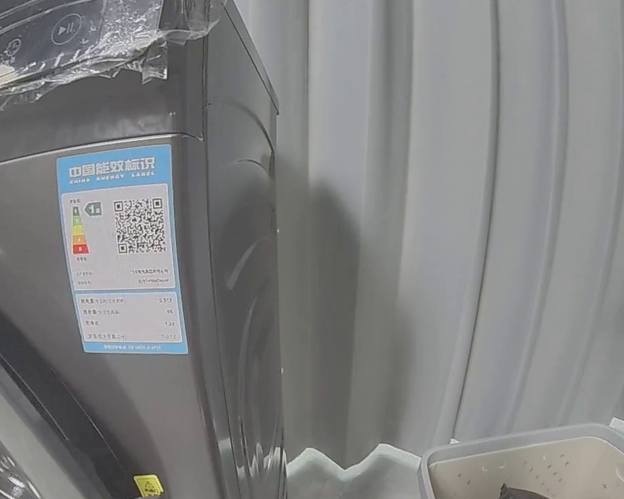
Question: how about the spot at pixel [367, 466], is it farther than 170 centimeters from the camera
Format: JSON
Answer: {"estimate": false}

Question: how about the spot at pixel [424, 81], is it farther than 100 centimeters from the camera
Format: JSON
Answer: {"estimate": false}

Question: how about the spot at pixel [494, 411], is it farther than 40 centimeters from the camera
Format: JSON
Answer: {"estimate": true}

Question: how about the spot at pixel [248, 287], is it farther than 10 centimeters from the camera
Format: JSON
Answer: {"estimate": true}

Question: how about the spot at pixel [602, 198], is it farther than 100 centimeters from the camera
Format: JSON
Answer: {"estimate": false}

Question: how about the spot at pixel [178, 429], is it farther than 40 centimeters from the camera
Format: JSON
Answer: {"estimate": false}

